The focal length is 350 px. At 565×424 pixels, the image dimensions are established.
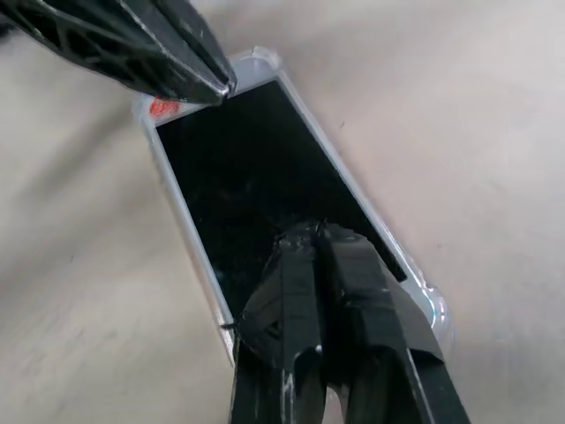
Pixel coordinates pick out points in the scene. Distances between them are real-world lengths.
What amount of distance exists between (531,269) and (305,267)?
82 mm

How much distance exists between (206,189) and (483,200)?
9.6 centimetres

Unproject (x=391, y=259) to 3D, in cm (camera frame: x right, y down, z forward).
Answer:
(3.7, 1.5, 11.2)

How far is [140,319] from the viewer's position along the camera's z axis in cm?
11.6

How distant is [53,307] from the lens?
122 millimetres

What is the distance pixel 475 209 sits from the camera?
116 millimetres

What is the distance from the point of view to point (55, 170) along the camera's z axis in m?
0.15

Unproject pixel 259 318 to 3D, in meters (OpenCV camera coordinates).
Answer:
(-0.003, 0.019, 0.061)

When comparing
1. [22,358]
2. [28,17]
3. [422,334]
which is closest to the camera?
[422,334]

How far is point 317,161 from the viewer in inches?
5.04

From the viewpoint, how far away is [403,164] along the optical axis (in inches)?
4.95

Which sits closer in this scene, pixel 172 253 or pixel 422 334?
pixel 422 334

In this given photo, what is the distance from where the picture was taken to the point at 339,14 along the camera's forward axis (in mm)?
161

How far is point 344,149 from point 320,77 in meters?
0.04

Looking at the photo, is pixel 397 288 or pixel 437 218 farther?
pixel 437 218

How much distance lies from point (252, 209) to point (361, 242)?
50mm

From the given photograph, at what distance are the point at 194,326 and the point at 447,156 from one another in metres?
0.11

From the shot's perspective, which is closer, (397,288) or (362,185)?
(397,288)

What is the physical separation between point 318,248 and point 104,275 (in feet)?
0.28

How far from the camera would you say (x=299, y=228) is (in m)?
0.09

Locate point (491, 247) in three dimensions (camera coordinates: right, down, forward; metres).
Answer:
(0.068, 0.012, 0.110)

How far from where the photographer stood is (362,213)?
119mm

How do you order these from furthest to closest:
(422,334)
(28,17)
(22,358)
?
(22,358)
(28,17)
(422,334)
